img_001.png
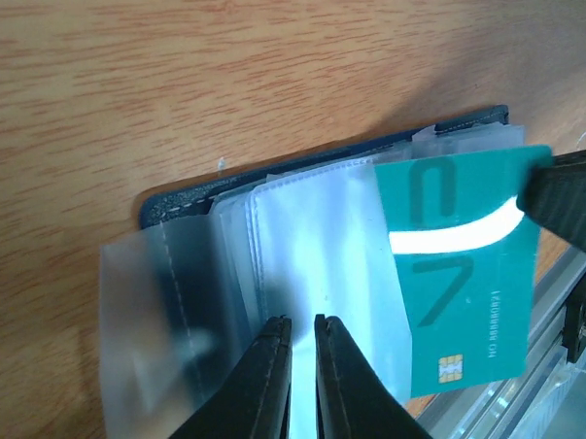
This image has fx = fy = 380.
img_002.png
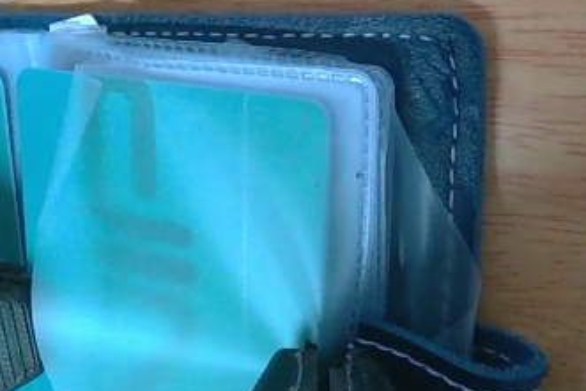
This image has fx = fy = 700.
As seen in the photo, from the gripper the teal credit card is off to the left.
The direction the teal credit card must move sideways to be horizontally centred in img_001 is left.
